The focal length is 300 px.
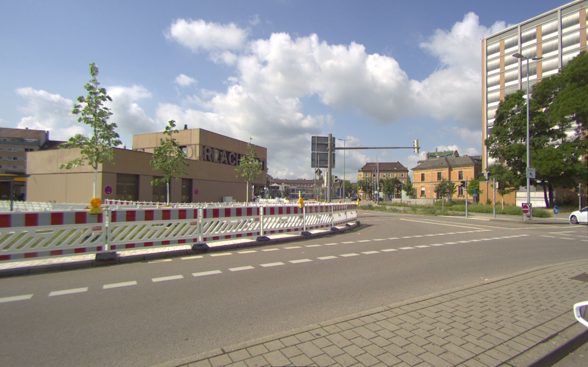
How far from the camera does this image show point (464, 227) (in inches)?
536

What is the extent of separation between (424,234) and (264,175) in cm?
3005

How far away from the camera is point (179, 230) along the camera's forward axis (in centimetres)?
1291

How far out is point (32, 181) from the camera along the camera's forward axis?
2316 centimetres

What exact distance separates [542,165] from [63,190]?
48.2 metres

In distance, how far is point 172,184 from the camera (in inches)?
1008

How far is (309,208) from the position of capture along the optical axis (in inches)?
467

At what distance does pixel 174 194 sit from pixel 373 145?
17.2m

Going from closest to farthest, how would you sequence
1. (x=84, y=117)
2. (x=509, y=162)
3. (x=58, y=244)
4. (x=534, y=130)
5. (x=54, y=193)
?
(x=58, y=244)
(x=84, y=117)
(x=54, y=193)
(x=534, y=130)
(x=509, y=162)

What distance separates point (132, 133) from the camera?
1256 inches

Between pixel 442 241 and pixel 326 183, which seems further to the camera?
pixel 326 183

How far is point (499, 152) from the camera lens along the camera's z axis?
4451 centimetres

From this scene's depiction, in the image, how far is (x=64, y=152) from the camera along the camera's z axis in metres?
21.6

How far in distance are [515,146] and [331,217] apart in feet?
125

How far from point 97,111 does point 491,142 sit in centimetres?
4789

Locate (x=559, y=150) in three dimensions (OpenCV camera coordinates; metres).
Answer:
(30.99, -4.05, 35.57)

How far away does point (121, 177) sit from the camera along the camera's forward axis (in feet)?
71.0

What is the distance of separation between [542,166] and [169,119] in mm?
41117

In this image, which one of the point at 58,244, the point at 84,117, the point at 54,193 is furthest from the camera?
the point at 54,193

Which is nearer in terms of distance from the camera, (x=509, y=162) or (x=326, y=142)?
(x=326, y=142)

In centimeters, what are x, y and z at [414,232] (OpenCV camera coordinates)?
(467, 177, 1191)

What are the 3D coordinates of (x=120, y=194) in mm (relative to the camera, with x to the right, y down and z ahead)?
(-12207, 546, 20924)

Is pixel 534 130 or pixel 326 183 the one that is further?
pixel 534 130
